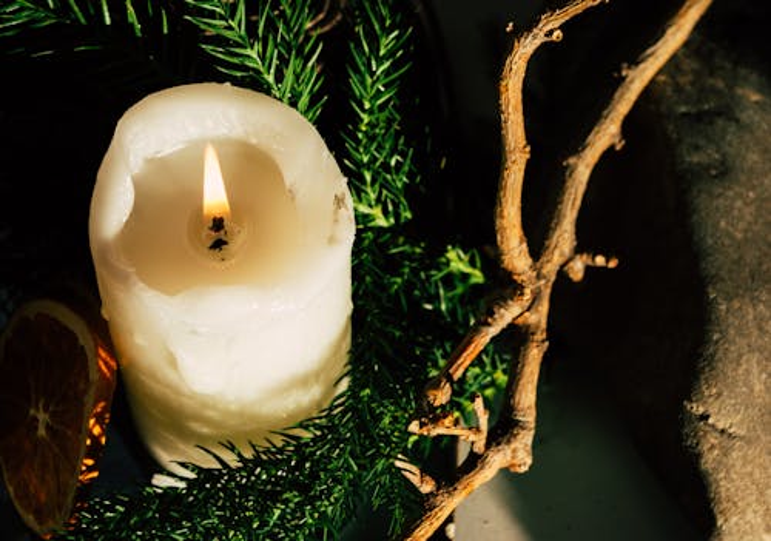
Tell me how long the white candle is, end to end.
about 100 mm

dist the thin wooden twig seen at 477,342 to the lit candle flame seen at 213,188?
about 84 mm

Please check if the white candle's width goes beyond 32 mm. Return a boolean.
true

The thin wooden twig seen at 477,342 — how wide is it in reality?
about 6 mm

